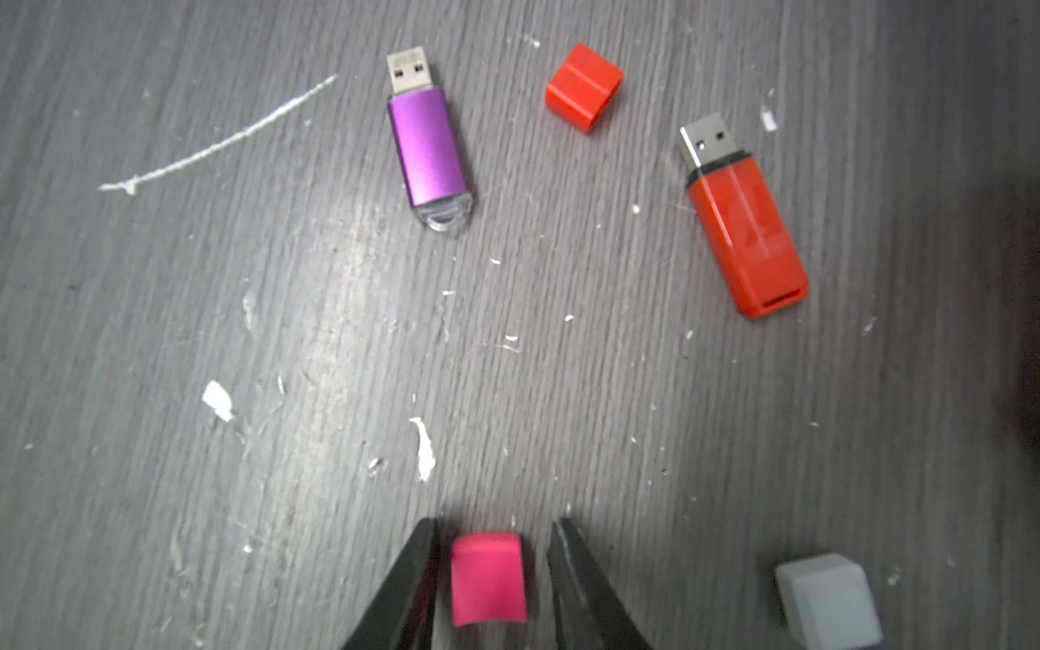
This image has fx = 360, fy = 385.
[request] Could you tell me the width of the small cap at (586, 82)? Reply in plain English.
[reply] A gripper closing on the small cap at (586, 82) needs an opening of about 1.7 cm.
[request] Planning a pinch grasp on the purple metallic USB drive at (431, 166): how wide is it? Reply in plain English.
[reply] The true width of the purple metallic USB drive at (431, 166) is 1.6 cm.
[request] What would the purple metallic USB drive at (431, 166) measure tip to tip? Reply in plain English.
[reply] In real life, the purple metallic USB drive at (431, 166) is about 5.3 cm long.
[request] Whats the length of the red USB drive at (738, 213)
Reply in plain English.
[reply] Along its longest axis, the red USB drive at (738, 213) measures 5.3 cm.
